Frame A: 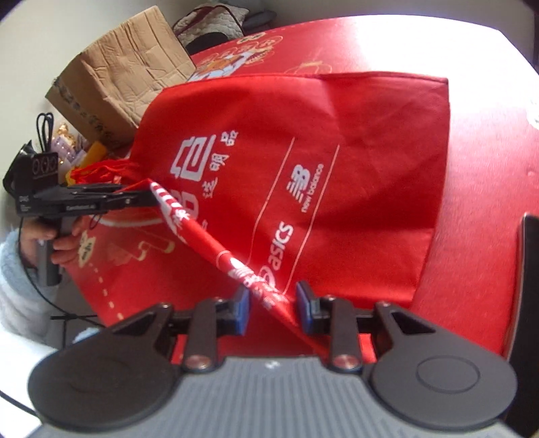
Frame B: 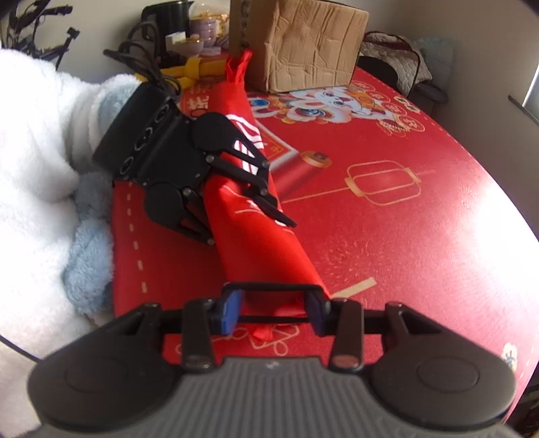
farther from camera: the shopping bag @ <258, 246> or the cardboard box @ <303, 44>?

the cardboard box

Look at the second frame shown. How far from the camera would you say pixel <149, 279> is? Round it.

0.25 m

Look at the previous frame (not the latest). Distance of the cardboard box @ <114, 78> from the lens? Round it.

0.36 m

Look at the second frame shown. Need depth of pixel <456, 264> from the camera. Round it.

0.30 m

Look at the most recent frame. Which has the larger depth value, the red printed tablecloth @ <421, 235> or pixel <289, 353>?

the red printed tablecloth @ <421, 235>

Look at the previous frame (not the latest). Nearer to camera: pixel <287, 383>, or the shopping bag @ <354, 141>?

pixel <287, 383>

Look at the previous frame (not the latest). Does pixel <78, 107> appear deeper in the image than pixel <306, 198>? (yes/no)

yes

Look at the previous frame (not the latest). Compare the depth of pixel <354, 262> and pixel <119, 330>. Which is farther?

pixel <354, 262>

